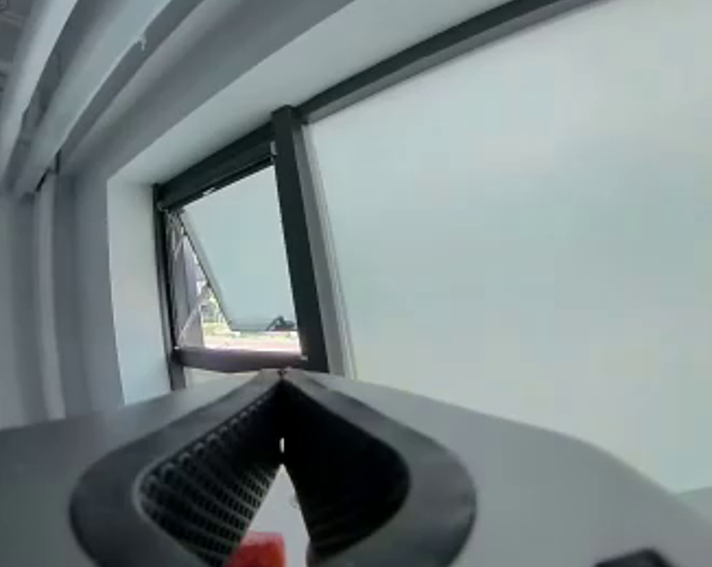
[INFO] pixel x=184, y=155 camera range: 44.6 in.
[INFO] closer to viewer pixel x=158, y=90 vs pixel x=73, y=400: Pixel x=158, y=90.
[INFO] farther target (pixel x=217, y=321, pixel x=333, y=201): Pixel x=217, y=321.
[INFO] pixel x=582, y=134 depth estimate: 27.4 in.
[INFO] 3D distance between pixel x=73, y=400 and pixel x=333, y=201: 74.3 in.
